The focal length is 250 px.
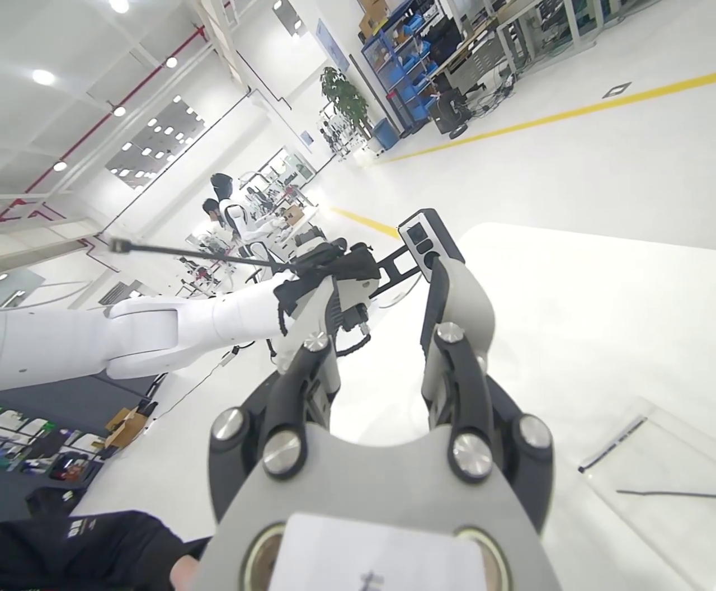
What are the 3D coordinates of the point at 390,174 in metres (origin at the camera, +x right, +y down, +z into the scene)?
(0.184, -1.671, 4.099)

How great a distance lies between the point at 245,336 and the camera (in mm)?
364

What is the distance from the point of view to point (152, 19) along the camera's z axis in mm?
3898

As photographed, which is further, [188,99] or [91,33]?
[188,99]

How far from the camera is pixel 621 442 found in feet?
0.816

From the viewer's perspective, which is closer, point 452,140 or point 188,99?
point 452,140

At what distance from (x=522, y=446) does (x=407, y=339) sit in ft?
1.540

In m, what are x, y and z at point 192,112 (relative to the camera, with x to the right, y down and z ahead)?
(-3.879, -3.406, 5.178)

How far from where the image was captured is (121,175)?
501.4cm

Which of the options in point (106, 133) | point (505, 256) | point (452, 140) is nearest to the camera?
point (505, 256)

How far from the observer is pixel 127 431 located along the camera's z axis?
3.348 metres

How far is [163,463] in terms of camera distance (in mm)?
2371

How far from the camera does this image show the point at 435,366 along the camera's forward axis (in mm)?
87

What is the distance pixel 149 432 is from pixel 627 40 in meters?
6.474

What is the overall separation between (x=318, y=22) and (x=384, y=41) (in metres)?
1.191

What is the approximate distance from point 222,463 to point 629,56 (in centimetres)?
327.8

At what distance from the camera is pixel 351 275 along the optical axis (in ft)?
0.490

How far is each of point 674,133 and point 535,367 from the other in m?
1.817

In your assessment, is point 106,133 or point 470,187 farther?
point 106,133

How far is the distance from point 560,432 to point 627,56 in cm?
309.9

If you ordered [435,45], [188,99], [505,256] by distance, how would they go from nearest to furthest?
[505,256] < [435,45] < [188,99]

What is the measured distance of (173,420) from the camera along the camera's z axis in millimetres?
2927

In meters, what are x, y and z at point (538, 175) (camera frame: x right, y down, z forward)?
(1.114, -0.705, 1.738)
